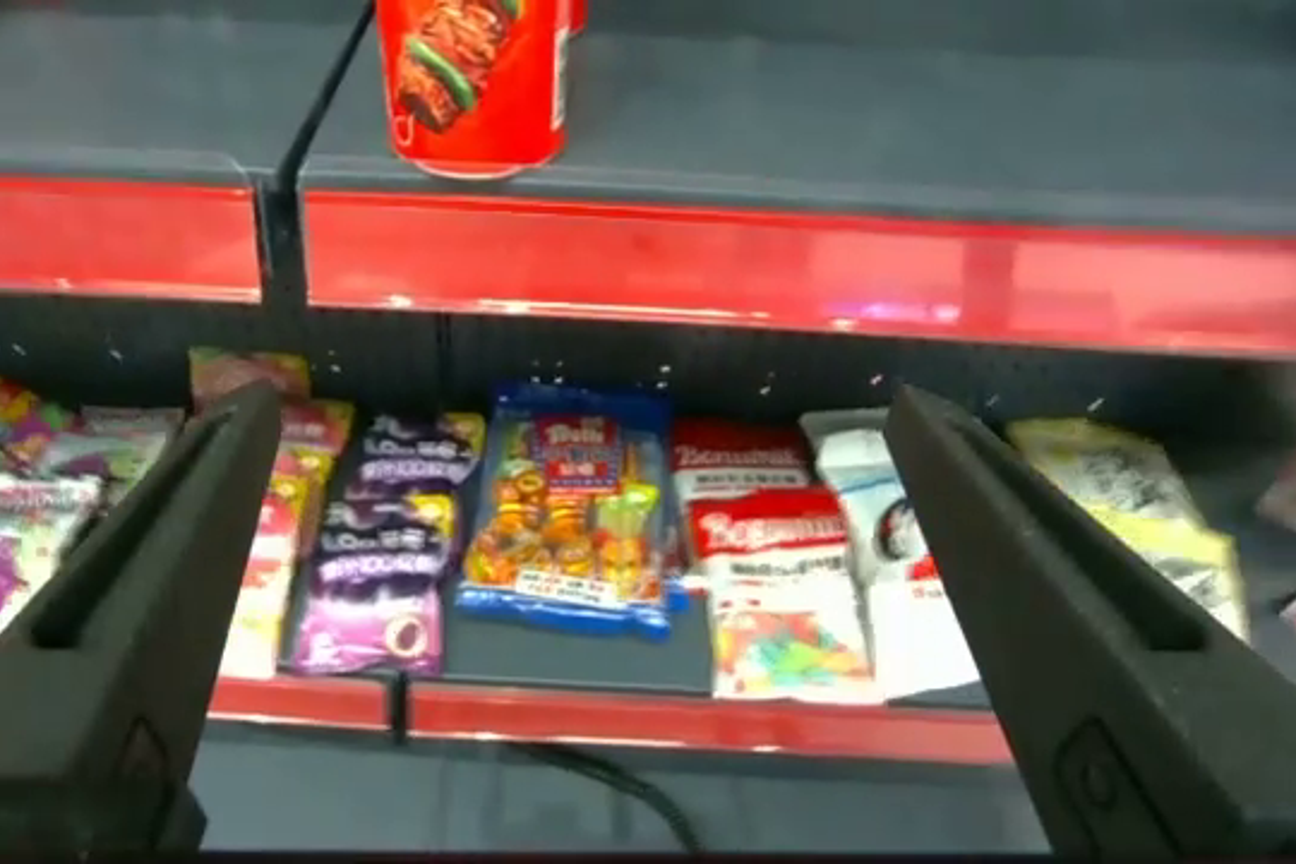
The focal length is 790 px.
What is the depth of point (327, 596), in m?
0.610
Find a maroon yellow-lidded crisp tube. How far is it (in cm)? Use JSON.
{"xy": [474, 51], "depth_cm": 23.9}
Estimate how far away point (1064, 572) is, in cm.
8.9
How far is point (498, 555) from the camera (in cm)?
61.4
